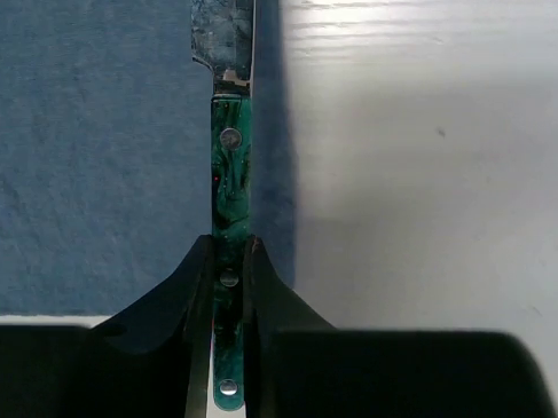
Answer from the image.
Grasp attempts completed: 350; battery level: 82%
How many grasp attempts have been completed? A total of 350 grasp attempts have been completed.
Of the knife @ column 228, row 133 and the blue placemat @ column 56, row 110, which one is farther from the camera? The blue placemat lies farther out.
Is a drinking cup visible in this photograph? No, there is no drinking cup visible in the photograph.
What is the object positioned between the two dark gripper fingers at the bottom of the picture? It is a knife with a marbled green handle.
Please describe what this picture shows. The picture shows a dark gripper around the green, riveted handle of a knife, above a blue mat lying on a pale surface.
